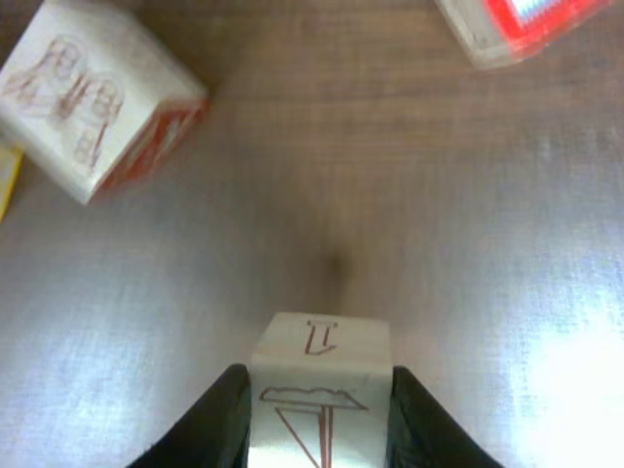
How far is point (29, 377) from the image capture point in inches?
6.14

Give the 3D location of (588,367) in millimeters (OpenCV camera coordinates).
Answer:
(83, 40, 125)

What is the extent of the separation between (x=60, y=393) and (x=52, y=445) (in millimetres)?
27

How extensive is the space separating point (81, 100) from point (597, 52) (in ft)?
0.39

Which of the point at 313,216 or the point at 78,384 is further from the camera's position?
the point at 78,384

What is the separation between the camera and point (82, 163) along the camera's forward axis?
3.69 inches

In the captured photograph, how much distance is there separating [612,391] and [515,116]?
3.54 inches

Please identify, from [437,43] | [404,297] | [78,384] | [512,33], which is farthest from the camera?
[78,384]

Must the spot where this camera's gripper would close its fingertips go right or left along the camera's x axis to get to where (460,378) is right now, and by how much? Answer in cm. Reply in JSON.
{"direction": "right", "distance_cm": 4.6}

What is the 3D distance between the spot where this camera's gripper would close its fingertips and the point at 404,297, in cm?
4.5

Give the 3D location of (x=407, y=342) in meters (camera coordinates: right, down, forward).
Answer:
(0.030, 0.034, 0.131)

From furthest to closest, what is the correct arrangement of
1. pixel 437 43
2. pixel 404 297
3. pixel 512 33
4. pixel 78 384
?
pixel 78 384
pixel 404 297
pixel 437 43
pixel 512 33

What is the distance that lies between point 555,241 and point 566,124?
32mm

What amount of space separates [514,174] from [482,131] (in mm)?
14

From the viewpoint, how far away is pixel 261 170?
0.396 feet

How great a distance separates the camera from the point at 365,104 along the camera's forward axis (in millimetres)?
112

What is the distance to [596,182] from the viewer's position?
4.32 inches

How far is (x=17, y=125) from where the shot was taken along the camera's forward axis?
0.09 metres

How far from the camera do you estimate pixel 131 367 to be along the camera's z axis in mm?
148

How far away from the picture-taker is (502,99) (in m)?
0.11

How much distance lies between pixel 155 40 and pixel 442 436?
115mm

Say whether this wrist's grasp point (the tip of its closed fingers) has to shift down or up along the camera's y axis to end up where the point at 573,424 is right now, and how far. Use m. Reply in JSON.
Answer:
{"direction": "down", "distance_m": 0.026}

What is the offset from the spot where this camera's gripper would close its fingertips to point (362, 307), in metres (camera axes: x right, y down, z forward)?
(0.015, -0.012, 0.035)

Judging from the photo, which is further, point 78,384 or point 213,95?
point 78,384

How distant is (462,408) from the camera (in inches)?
5.34

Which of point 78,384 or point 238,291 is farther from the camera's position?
point 78,384

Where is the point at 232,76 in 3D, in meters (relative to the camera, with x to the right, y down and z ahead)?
(-0.022, -0.043, 0.114)
